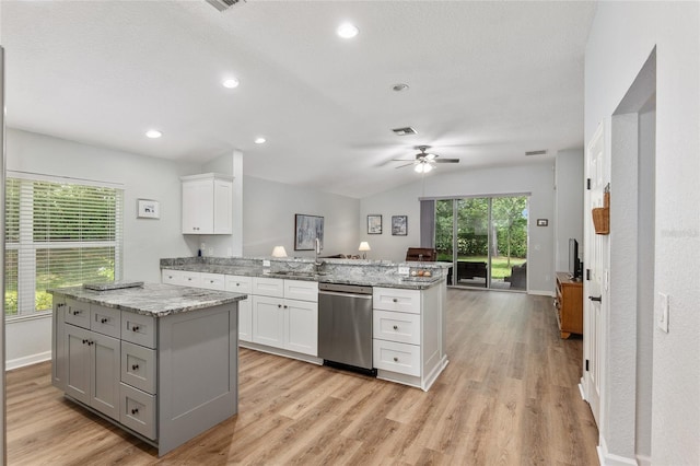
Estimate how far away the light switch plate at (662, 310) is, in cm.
117.0
